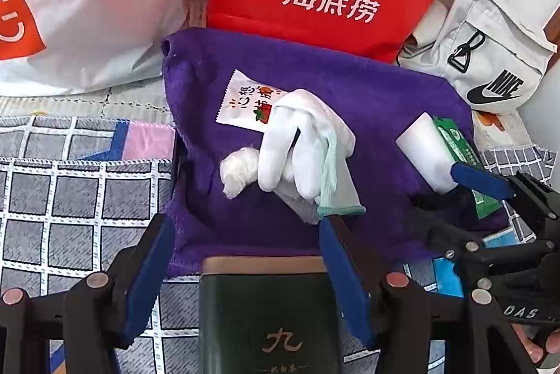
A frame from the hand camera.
estimated width of the small white wad ... 1.1 inches.
sensor-to-purple towel distance ... 12.6 inches.
d(the green tissue pack located at (458, 145), the grey Nike bag located at (485, 56)) ... 5.5 inches.
range the checked bedspread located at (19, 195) to the purple towel located at (376, 106) ... 14.3 inches.
direct distance the white sponge located at (426, 150)–the printed sachet located at (247, 96) ... 7.5 inches.
